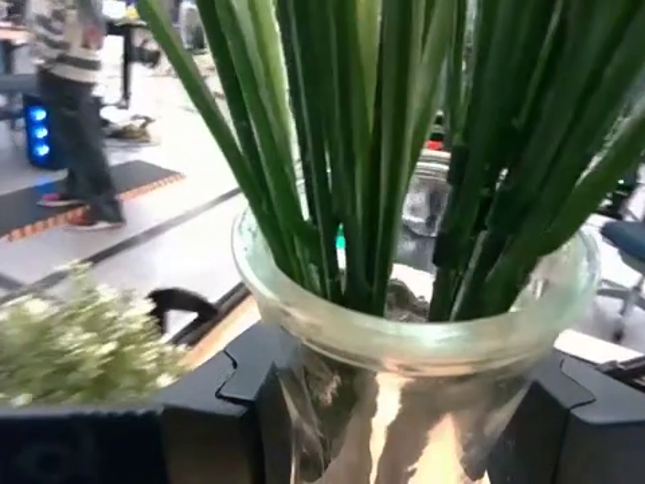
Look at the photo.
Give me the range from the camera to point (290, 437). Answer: Maybe 0.081 m.
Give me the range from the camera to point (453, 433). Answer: Maybe 0.064 m.
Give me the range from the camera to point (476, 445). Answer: Maybe 0.069 m.
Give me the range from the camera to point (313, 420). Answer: Maybe 0.071 m.
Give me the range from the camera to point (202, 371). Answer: Maybe 0.069 m.
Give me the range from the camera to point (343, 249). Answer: Maybe 0.068 m.
